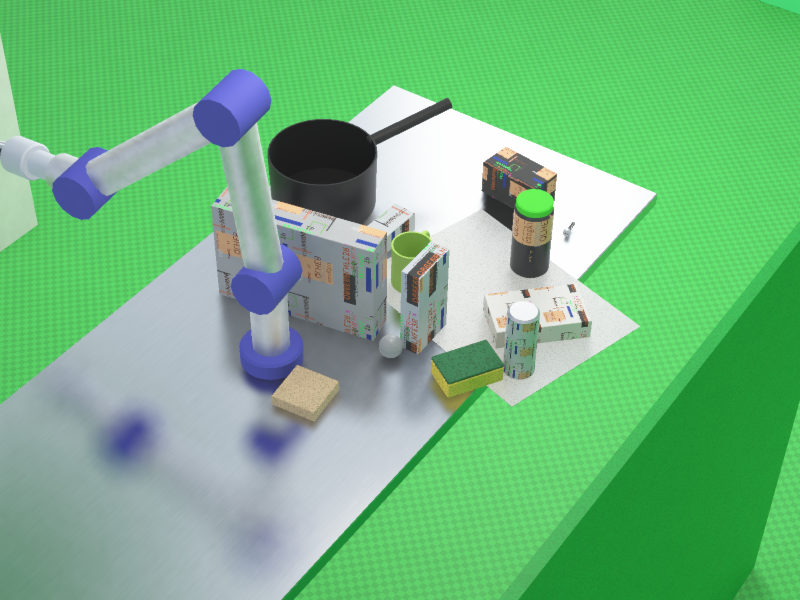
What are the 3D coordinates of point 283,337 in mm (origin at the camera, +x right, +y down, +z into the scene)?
(-189, 61, 2475)

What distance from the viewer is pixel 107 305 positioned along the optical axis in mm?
3924

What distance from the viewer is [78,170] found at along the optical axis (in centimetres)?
235.8

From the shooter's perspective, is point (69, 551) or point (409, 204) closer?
point (69, 551)

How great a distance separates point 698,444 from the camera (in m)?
2.379

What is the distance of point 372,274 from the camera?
2.468 meters

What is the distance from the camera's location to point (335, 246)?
8.073 feet

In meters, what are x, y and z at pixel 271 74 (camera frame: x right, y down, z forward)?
(-0.397, -0.696, 4.698)

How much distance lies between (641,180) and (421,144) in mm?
1501

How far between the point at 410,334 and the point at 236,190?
425 millimetres

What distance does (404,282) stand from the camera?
2.456 meters

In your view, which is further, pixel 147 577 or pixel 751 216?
pixel 751 216

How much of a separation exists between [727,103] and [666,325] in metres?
1.025

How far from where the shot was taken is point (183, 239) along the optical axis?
411.9 cm

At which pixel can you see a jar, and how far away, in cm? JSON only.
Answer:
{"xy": [532, 233], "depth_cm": 261.2}

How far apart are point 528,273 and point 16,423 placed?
2.973 feet

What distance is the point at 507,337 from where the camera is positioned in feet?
8.056

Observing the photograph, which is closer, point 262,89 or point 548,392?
point 262,89
